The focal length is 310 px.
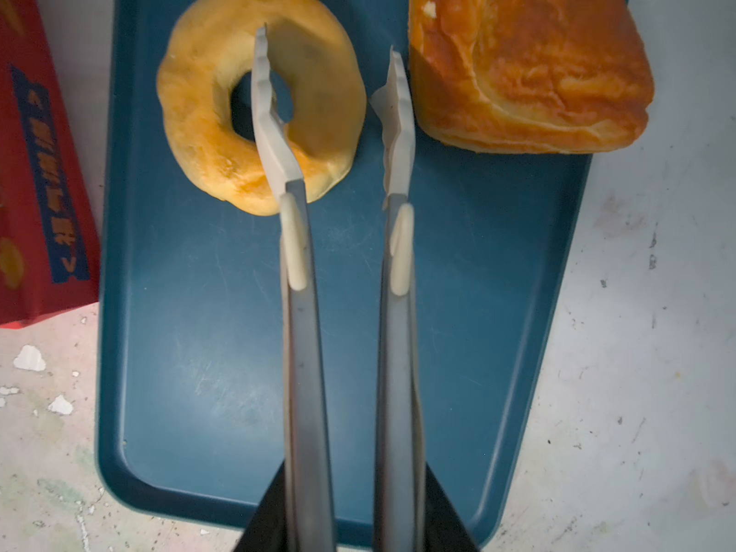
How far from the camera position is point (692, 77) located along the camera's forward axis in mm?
200

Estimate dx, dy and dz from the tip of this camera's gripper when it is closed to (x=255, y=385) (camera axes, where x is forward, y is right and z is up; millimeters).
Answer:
(106, -68, -13)

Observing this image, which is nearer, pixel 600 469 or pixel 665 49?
pixel 665 49

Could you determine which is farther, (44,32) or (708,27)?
(708,27)

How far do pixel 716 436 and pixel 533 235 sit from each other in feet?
0.623

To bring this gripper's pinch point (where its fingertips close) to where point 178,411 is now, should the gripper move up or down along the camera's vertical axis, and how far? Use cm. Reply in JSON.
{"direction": "down", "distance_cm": 3.1}

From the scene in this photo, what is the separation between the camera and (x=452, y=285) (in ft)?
0.652

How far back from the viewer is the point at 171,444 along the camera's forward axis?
20.0cm

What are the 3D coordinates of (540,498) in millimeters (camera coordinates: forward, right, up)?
(222, 122, -148)

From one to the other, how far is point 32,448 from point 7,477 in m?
0.030

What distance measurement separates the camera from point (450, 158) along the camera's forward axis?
191 millimetres

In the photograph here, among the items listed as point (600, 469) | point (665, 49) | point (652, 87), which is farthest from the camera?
point (600, 469)

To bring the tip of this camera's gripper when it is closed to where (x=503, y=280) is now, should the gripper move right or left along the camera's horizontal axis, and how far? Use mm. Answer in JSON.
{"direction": "right", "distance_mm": 91}

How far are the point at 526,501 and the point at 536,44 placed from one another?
259 mm

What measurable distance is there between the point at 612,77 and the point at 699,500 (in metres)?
0.278

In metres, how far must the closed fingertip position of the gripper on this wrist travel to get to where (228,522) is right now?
0.171

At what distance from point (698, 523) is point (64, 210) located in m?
0.461

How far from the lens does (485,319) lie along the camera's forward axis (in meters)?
0.202

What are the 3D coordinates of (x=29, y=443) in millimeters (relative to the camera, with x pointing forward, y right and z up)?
(198, -237, -109)

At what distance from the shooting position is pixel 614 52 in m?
0.147

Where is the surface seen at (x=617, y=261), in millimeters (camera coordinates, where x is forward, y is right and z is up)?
(209, 158, 8)

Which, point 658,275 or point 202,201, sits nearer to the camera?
point 202,201

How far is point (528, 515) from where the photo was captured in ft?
0.731

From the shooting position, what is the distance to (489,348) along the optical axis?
0.671 ft

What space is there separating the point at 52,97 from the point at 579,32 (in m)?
0.272

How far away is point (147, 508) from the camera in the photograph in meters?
0.194

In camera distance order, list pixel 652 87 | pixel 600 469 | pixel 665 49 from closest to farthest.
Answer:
pixel 652 87, pixel 665 49, pixel 600 469
